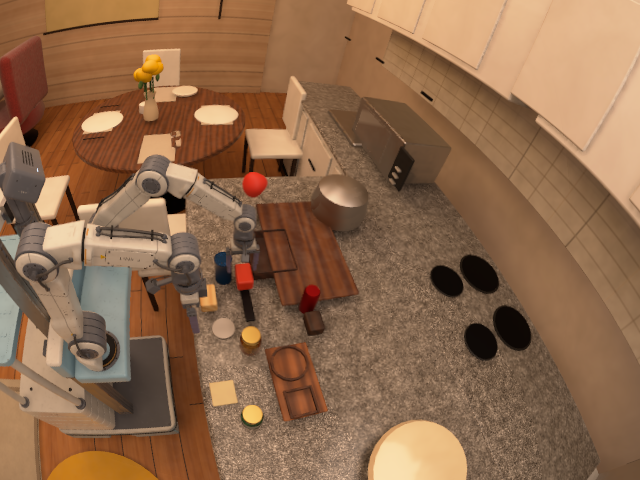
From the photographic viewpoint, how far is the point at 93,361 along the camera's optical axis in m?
0.653

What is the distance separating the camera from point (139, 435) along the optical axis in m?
1.313

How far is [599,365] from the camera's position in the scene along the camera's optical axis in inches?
57.63

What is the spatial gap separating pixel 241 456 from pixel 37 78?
431.3cm

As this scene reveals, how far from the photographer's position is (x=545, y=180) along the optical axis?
1422 millimetres

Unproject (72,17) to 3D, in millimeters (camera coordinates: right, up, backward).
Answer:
(-3295, 2962, -2603)

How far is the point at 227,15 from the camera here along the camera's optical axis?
3.507 meters

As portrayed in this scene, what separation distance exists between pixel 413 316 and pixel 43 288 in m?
1.259

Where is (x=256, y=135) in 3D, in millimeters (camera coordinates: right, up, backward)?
(-571, 940, -2739)

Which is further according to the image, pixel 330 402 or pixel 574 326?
pixel 574 326

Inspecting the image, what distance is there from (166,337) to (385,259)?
4.757 feet

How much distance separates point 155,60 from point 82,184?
1581 mm

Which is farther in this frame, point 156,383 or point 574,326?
point 574,326

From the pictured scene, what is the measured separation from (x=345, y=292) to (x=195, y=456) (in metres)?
1.277

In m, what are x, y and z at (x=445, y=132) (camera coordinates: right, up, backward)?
(1.212, 1.038, -2.812)

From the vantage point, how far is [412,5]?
1.540 m

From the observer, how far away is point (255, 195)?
4.505 feet

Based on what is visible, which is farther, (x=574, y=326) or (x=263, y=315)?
(x=574, y=326)

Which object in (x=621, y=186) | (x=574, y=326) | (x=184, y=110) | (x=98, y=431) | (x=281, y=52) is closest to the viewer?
(x=621, y=186)

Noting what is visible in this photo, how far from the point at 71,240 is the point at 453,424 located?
1256 millimetres

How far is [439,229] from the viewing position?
1711mm

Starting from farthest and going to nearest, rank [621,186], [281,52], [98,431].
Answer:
1. [281,52]
2. [98,431]
3. [621,186]

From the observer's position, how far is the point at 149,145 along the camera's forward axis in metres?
1.910
